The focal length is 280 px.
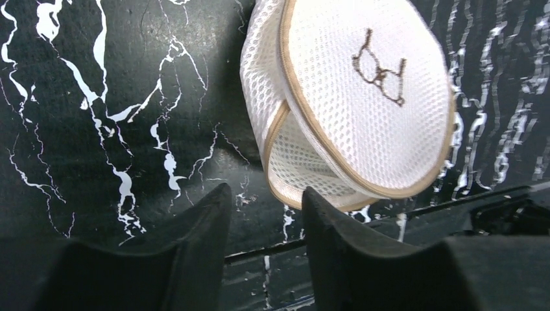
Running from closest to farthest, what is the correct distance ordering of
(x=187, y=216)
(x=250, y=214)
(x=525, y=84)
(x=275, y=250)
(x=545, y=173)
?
(x=187, y=216), (x=250, y=214), (x=275, y=250), (x=525, y=84), (x=545, y=173)

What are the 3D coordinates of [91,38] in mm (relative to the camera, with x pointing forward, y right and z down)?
(172, -111, -75)

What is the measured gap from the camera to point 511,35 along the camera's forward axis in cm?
31.8

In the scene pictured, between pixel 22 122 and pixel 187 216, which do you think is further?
pixel 22 122

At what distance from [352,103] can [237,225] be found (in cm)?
14.0

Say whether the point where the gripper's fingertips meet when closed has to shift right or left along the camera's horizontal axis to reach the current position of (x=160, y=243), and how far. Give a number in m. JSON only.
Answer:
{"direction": "left", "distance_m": 0.026}

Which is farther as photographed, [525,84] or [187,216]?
[525,84]

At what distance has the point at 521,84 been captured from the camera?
348 millimetres

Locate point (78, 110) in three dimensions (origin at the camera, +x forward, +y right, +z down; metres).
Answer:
(0.178, -0.123, -0.031)

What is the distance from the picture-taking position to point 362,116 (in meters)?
0.18

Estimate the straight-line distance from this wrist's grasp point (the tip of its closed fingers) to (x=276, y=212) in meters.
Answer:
0.11

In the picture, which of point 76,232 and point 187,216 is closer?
point 187,216

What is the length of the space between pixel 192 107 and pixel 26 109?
98 mm

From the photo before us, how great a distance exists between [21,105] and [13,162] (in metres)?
0.04

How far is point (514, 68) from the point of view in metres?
0.33

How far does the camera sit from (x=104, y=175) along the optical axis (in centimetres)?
19.3

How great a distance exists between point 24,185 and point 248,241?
16.6 centimetres

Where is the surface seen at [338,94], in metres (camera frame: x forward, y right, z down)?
(0.164, 0.040, -0.037)

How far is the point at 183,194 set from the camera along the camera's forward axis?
218 millimetres

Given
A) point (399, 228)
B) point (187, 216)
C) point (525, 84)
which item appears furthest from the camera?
point (525, 84)

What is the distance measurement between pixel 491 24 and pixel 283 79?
0.988 feet

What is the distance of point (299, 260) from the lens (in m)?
0.28

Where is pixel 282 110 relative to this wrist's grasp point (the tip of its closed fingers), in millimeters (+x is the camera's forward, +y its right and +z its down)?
(3, 9, -43)

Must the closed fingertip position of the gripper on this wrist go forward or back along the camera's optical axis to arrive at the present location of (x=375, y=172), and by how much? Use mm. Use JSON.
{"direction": "forward", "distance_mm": 24}

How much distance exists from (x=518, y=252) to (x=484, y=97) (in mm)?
379

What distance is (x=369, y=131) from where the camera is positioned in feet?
0.59

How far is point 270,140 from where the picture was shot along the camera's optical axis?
15.3 cm
